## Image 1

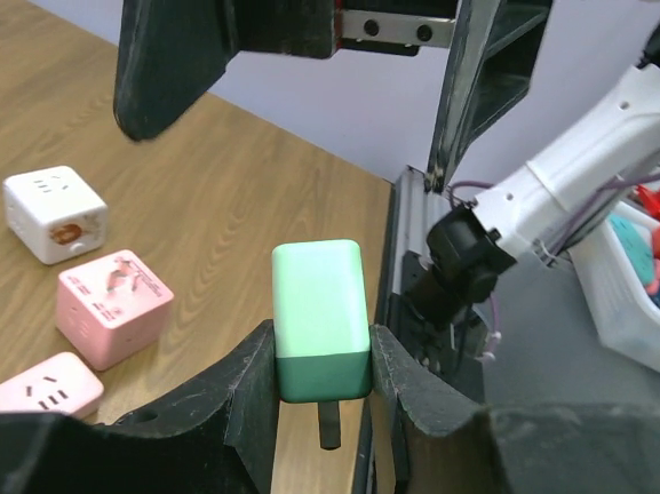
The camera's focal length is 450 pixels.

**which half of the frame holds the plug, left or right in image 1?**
left

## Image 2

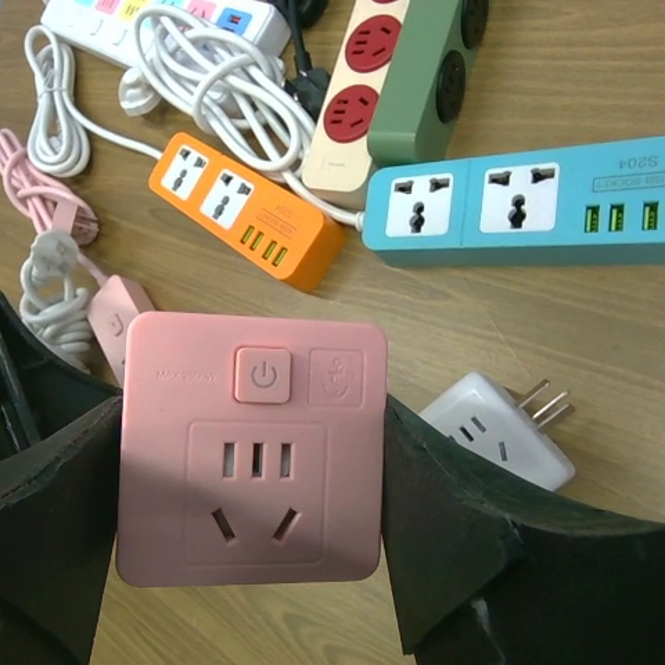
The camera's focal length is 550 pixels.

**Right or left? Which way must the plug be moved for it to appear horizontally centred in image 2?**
right

